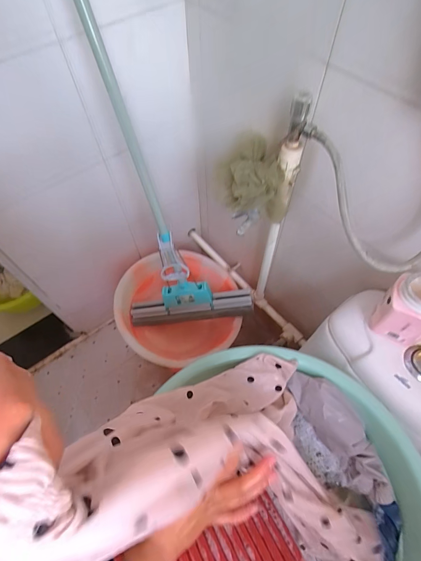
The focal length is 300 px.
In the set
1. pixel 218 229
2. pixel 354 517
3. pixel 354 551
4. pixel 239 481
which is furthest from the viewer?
pixel 218 229

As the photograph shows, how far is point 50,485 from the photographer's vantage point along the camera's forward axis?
0.422ft

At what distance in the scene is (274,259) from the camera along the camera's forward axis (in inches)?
35.25

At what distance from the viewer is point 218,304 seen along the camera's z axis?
889 millimetres

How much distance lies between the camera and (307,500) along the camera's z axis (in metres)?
0.364

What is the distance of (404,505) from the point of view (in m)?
0.464

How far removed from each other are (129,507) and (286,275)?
83.5cm

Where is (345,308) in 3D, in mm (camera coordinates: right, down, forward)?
(275, 58, 619)

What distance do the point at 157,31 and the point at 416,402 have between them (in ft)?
2.865

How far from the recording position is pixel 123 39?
63.6 cm

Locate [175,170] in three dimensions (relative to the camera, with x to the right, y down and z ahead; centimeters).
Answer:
(-11.8, -36.7, 101.3)

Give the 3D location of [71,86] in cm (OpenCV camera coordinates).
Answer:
(-28.1, -39.1, 61.3)

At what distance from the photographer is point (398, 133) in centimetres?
51.3

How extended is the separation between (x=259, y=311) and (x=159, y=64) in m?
0.904

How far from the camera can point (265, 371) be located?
0.529 metres

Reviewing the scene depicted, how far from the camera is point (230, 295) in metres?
0.892

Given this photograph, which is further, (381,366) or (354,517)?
(381,366)

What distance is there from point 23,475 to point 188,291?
74.1cm

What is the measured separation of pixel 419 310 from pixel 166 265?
21.28 inches

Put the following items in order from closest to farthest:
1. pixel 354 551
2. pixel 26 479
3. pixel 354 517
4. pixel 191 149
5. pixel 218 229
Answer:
pixel 26 479, pixel 354 551, pixel 354 517, pixel 191 149, pixel 218 229

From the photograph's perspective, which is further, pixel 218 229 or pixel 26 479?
pixel 218 229

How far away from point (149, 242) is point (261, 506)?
0.814 m

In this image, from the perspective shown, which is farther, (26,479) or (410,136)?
(410,136)
